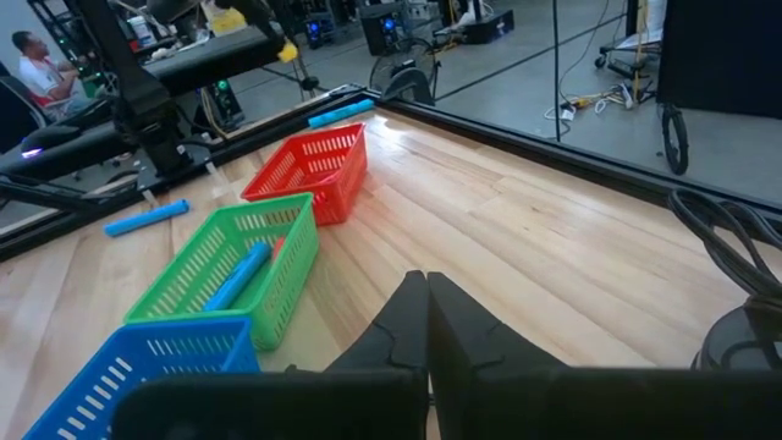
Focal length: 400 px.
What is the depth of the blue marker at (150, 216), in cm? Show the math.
Physical span ≈ 12.4 cm
Edges: (105, 232), (188, 204)
Span in the image = √((188 - 105)² + (232 - 204)²) = 88 px
Distance = focal length × physical span / span in the image = 400 × 12.4 / 88 = 56.4 cm
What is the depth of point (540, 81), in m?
3.037
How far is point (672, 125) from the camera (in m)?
1.831
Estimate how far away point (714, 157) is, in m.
1.655
